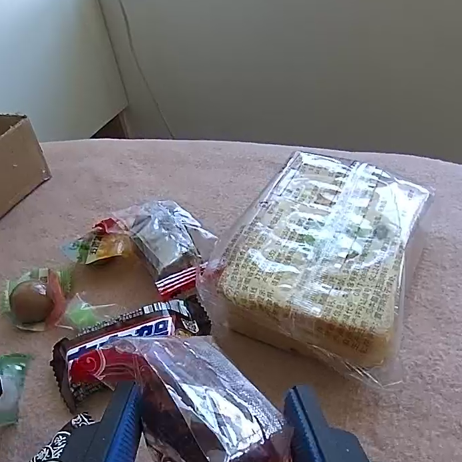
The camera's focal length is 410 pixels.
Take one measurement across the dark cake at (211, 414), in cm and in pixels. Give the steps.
Physical size ≈ 3.4 cm
Edges: (153, 458), (252, 383)
Size in pixels = √((252 - 153)² + (458 - 383)²) = 124 px
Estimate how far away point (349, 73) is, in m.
0.57
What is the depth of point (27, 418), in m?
0.18
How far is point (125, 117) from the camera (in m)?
0.81
